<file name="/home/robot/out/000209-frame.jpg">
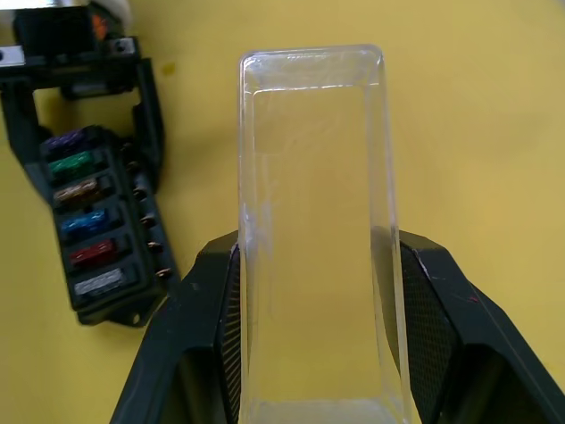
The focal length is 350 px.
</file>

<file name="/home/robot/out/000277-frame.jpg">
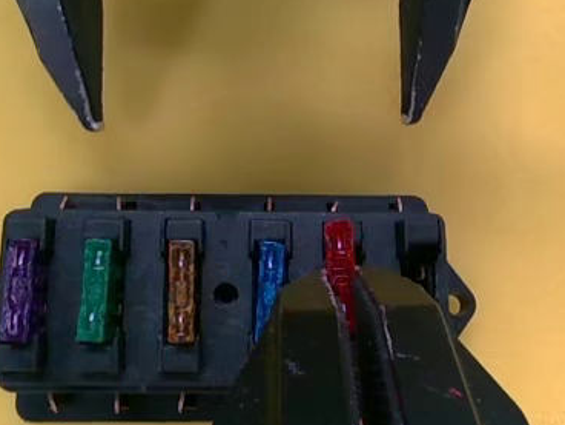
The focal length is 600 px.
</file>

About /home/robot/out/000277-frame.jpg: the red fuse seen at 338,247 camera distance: 10.6cm.
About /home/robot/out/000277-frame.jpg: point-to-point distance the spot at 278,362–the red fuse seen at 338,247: 4.2cm.
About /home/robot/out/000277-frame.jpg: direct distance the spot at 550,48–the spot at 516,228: 5.0cm.
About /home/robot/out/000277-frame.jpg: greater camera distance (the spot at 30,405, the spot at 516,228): The spot at 516,228.
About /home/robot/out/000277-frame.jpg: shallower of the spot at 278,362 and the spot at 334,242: The spot at 278,362.
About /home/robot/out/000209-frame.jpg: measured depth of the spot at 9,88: 17.8cm.
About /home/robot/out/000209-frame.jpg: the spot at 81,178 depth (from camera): 17.0cm.
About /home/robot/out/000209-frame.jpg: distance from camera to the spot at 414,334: 7.3cm.
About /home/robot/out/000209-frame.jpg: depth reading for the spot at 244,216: 9.0cm.
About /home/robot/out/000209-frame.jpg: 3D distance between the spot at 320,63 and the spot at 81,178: 13.4cm.
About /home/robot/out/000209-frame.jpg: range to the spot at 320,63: 9.7cm.
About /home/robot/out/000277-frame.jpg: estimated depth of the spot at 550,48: 15.9cm.
